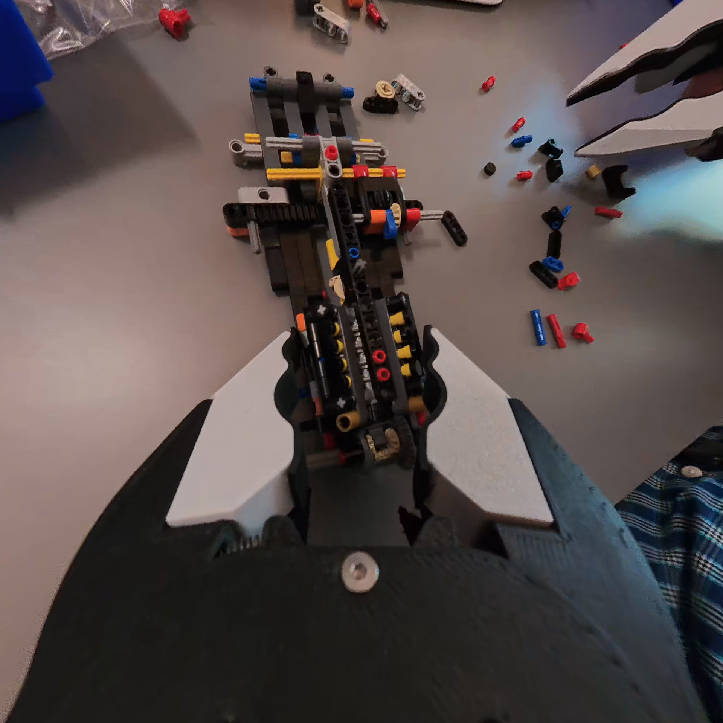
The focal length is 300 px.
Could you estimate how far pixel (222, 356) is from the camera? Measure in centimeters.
14.6 centimeters

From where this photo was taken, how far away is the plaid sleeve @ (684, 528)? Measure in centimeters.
18.1 centimeters

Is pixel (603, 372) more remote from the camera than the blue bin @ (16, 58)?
Yes

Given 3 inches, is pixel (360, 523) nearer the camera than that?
No

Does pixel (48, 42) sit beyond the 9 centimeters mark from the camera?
Yes

